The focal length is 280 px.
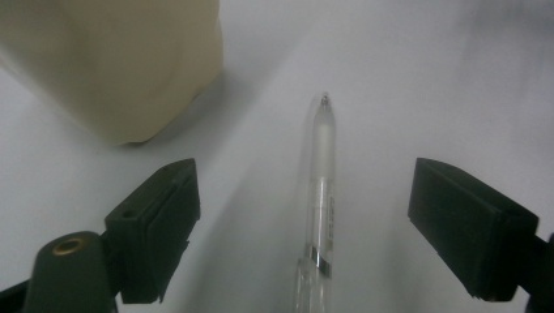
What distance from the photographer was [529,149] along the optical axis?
6.48 inches

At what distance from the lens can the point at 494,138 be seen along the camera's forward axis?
16.6 centimetres

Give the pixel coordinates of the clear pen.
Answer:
(322,196)

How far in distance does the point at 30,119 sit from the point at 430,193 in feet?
0.611

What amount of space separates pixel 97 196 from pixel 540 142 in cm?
24.4

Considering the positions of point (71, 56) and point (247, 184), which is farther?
point (247, 184)

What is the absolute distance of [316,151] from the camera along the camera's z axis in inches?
5.93

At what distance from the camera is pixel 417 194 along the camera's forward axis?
94mm

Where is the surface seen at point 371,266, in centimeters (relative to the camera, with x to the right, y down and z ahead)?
(4.3, 5.0, 12.8)

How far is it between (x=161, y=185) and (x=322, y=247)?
8.2 centimetres

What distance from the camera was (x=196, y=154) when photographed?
0.145m

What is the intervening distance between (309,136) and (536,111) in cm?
15.0

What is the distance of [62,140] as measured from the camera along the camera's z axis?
141 millimetres

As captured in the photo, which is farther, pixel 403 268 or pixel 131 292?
pixel 403 268

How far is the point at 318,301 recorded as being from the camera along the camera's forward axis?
0.118 m

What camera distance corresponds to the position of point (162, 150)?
144 mm

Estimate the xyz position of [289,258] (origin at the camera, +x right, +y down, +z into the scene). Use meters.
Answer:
(0.005, 0.046, 0.126)

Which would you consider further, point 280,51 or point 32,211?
point 280,51
